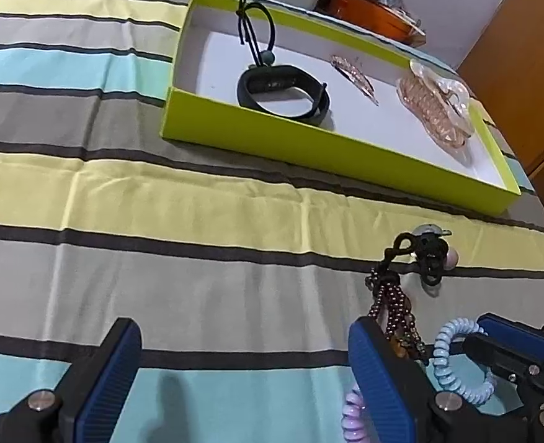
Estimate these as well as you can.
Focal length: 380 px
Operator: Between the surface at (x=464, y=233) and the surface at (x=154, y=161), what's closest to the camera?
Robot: The surface at (x=154, y=161).
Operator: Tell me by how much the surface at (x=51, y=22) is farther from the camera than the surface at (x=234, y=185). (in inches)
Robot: 1.3 in.
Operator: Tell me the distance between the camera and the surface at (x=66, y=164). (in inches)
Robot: 6.8 in.
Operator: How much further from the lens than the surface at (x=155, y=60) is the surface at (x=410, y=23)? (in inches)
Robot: 35.0 in.
